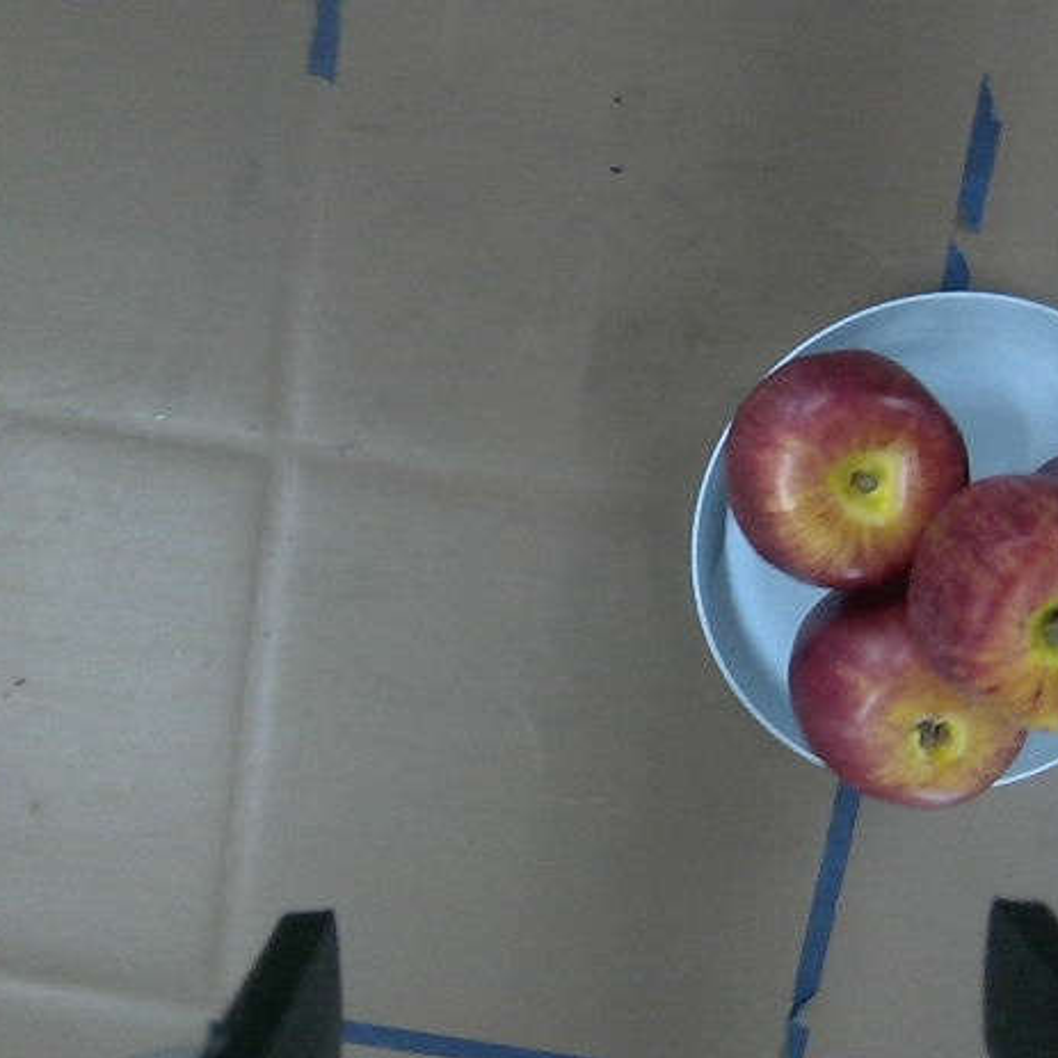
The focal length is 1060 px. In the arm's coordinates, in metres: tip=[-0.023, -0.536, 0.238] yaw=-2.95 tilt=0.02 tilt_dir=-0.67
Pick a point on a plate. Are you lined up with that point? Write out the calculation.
Plate: at (1034, 382)
Spot straight below the gripper: (620, 636)
Error right in the picture ≈ 0.152 m
Error up in the picture ≈ 0.092 m
Picture right, in the arm's axes = (cos(yaw), sin(yaw)) = (cos(-2.95), sin(-2.95)) = (-0.982, -0.190)
Picture up, in the arm's axes = (-sin(yaw), cos(yaw)) = (0.190, -0.982)
Move = error right * picture right + error up * picture up = 0.152 * (-0.982, -0.190) + 0.092 * (0.190, -0.982) = (-0.132, -0.119) m
Goal = tip + move = (-0.023, -0.536) + (-0.132, -0.119) = (-0.155, -0.655) m
Distance to move = sqrt((-0.132)^2 + (-0.119)^2) = 0.178 m
Lined up (within 0.02 m)? 0.178 >= 0.02, so no
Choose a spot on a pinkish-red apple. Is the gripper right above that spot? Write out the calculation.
Pinkish-red apple: at (1038, 581)
Spot straight below the gripper: (620, 636)
Error right in the picture ≈ 0.108 m
Error up in the picture ≈ 0.035 m
Picture right, in the arm's axes = (cos(yaw), sin(yaw)) = (cos(-2.95), sin(-2.95)) = (-0.982, -0.190)
Picture up, in the arm's axes = (-sin(yaw), cos(yaw)) = (0.190, -0.982)
Move = error right * picture right + error up * picture up = 0.108 * (-0.982, -0.190) + 0.035 * (0.190, -0.982) = (-0.099, -0.055) m
Goal = tip + move = (-0.023, -0.536) + (-0.099, -0.055) = (-0.122, -0.591) m
Distance to move = sqrt((-0.099)^2 + (-0.055)^2) = 0.113 m
Lined up (within 0.02 m)? 0.113 >= 0.02, so no
